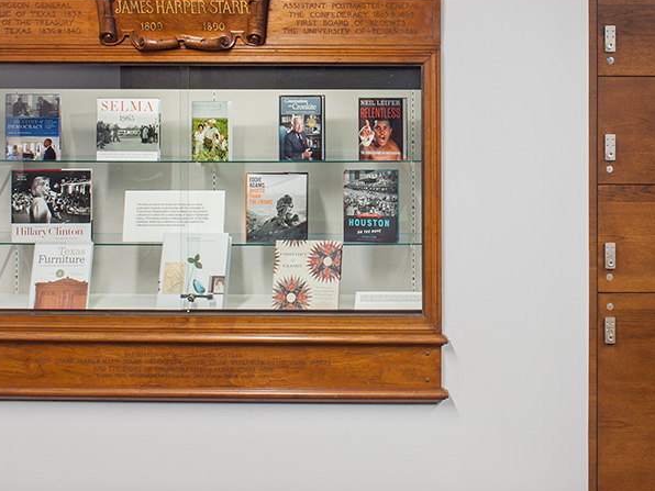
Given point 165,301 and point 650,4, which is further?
point 165,301

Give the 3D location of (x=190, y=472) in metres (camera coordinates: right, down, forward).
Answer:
(-0.58, 1.01, 3.77)

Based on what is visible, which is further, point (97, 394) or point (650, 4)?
point (97, 394)

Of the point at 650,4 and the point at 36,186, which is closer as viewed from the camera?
the point at 650,4

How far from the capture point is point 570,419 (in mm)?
3439

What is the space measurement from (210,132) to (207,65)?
0.31 meters

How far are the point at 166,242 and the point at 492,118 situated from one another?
163cm

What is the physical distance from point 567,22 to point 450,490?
7.15ft

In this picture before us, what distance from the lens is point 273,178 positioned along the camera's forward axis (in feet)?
12.3

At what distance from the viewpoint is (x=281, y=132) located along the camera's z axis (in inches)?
146

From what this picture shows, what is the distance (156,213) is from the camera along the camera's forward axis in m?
3.86

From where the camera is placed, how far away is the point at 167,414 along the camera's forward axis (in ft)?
12.4

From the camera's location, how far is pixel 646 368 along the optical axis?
132 inches

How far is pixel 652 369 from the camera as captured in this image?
3339mm

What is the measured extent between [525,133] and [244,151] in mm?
1322

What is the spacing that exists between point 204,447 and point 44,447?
72 centimetres

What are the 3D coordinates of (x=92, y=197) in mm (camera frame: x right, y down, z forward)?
(-1067, -244, 3926)

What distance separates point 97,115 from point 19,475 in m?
1.66

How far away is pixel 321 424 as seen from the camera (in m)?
3.64

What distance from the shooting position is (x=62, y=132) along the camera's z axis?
3.90 metres

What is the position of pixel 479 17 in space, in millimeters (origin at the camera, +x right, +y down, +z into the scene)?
(682, -1029, 3349)
